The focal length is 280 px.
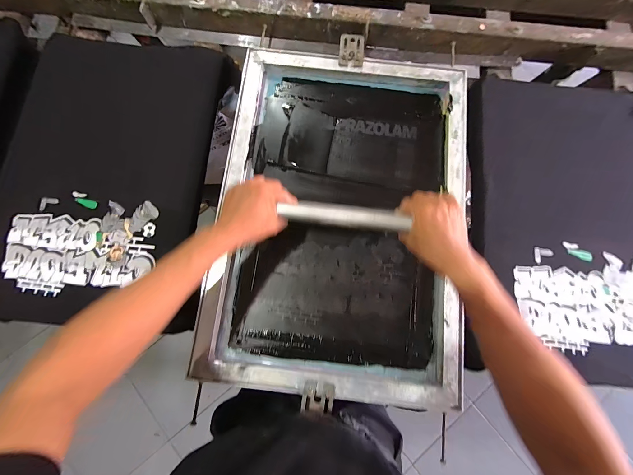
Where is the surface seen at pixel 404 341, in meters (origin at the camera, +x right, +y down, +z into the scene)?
(0.163, 0.193, 0.513)

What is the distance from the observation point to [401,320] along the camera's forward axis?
52.0 centimetres

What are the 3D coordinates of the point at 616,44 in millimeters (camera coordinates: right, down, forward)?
(672, -433, 616)

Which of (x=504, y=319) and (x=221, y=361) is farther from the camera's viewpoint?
(x=221, y=361)

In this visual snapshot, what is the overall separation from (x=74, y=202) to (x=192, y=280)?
1.338ft

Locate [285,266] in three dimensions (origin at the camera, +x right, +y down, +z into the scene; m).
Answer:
(-0.060, 0.057, 0.540)

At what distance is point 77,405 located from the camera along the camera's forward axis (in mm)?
276

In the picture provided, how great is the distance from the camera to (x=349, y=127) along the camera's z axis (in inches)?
23.72

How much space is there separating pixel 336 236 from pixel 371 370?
10.01 inches

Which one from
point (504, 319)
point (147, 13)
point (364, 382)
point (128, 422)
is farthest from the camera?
point (128, 422)

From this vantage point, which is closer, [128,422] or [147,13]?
[147,13]

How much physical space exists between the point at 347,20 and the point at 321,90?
0.16m

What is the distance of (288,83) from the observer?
2.037 ft

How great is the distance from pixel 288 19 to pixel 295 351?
71.6 centimetres

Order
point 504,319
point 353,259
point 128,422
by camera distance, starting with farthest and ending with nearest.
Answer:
point 128,422 → point 353,259 → point 504,319

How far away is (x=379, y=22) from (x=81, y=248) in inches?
31.13

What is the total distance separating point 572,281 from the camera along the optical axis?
1.782ft

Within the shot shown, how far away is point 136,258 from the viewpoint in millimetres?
541

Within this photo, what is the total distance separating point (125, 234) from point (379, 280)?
0.52 m

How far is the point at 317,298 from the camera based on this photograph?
1.737 feet

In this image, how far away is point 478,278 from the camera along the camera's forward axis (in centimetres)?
35.8

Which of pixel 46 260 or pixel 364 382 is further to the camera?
pixel 46 260

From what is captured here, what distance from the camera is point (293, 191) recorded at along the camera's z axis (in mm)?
566
